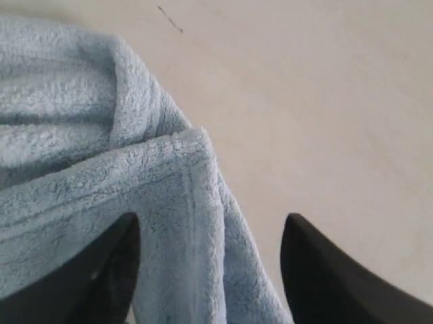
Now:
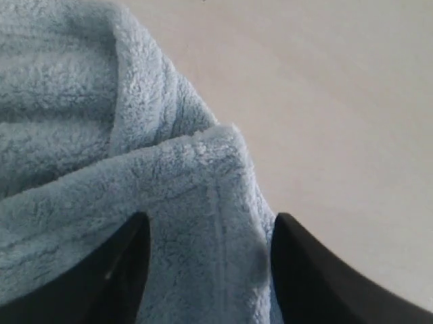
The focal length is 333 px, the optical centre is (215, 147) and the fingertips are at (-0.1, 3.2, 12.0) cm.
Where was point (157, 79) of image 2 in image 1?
[146, 93]
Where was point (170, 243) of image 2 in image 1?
[154, 215]
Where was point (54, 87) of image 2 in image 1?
[69, 98]
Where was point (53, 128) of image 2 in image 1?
[67, 129]
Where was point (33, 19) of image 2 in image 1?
[52, 46]
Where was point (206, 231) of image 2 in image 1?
[181, 206]
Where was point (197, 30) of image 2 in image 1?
[176, 55]
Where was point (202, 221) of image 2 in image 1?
[178, 199]
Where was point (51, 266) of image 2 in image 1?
[65, 231]
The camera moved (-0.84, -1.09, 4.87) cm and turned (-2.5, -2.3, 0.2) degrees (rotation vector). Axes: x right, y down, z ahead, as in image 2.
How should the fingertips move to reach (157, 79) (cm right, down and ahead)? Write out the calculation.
In image 1: (146, 93)
Lens distortion: small
Without the rotation = (146, 93) rotated by (2.5, 2.3, -0.2) degrees = (159, 79)
Shift in x = 159 - 157 = 2 px, too small to triangulate
Estimated depth ≈ 13.8 cm
Right of the camera = (x - centre x) * depth / focal length = (157 - 215) * 13.8 / 333 = -2.4 cm
Down from the camera = (y - centre y) * depth / focal length = (79 - 147) * 13.8 / 333 = -2.8 cm
Offset = (right, down, depth) - fingertips = (-2.4, -2.8, 13.8) - (-0.1, 3.2, 12.0) = (-2.3, -6.0, 1.8) cm
Between the fingers? no
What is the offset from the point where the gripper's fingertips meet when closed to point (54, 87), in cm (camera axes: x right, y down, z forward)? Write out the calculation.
In image 1: (69, 98)
Lens distortion: small
Without the rotation = (69, 98) rotated by (2.5, 2.3, -0.2) degrees = (83, 84)
Shift in x = 83 - 54 = 29 px
Pixels from centre = 83 - 215 = -132 px
Depth = (focal length * move right - pixels from centre * move ahead) / shift = (333 * (-0.84) - (-132) * 4.87) / 29 = (-279.72 - (-642.84)) / 29 = 363.12 / 29 = 12.5 cm
Right of the camera = (x - centre x) * depth / focal length = (54 - 215) * 12.5 / 333 = -6.0 cm
Down from the camera = (y - centre y) * depth / focal length = (87 - 147) * 12.5 / 333 = -2.3 cm
Offset = (right, down, depth) - fingertips = (-6.0, -2.3, 12.5) - (-0.1, 3.2, 12.0) = (-5.9, -5.5, 0.5) cm
Between the fingers? no
